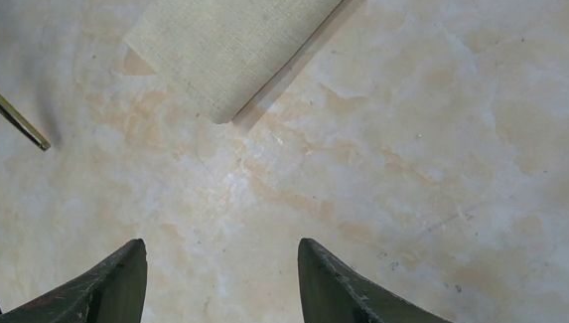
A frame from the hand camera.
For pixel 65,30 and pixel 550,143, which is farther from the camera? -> pixel 65,30
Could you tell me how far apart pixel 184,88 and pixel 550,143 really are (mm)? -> 173 mm
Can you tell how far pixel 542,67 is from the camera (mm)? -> 194 mm
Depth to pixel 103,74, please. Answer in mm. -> 304 mm
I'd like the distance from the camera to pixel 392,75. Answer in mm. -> 219 mm
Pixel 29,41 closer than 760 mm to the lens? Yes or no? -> yes
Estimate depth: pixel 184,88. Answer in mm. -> 234 mm
